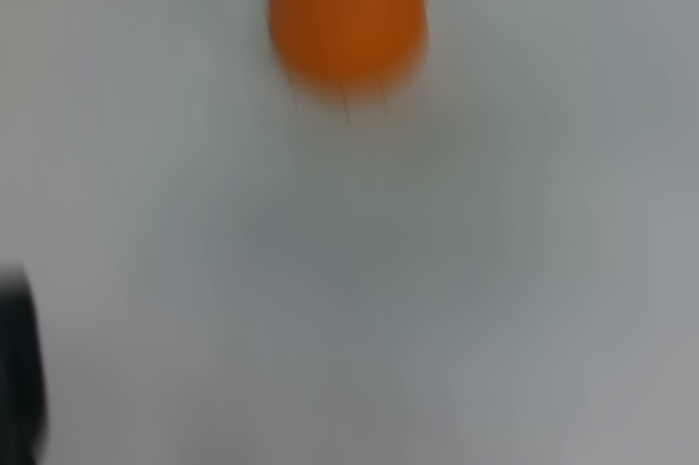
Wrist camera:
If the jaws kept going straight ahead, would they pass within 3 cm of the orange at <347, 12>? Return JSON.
{"estimate": false}
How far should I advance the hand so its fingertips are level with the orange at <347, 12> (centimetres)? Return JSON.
{"estimate_cm": 32.3}
